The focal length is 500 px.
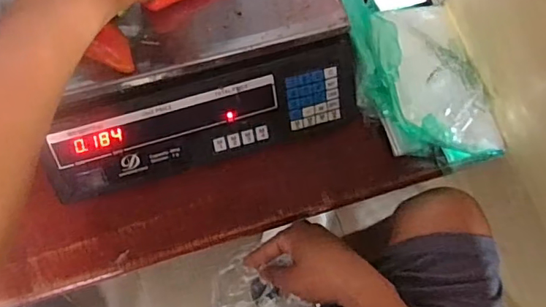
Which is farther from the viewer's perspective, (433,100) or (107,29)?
(433,100)

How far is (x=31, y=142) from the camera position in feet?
0.856

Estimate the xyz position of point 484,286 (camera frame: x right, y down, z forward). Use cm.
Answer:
(19.8, 12.5, 50.1)

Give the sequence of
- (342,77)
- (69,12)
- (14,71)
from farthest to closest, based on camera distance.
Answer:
(342,77) > (69,12) > (14,71)

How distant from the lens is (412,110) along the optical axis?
58.1 centimetres

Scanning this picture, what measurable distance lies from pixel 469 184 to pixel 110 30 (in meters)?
0.573

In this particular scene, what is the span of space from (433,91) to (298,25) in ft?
0.580

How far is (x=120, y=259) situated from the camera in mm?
537

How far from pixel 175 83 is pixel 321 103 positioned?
0.167 meters

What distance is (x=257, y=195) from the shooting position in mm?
564

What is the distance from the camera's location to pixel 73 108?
1.555 feet

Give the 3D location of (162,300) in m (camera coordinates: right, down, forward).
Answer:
(-0.213, 0.279, 0.947)

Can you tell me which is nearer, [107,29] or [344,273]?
[107,29]

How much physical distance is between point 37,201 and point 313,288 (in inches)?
12.42

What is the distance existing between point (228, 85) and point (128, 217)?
186mm

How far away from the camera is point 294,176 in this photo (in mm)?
573

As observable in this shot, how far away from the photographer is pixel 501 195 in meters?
0.672

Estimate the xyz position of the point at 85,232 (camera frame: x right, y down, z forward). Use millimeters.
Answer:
(-210, 88, 544)

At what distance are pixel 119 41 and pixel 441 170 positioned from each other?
392 millimetres

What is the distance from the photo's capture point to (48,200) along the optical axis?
1.777 ft

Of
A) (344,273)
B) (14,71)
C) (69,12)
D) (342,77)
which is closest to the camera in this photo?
(14,71)

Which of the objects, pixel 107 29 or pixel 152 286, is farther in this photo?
pixel 152 286

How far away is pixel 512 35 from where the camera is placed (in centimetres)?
51.2
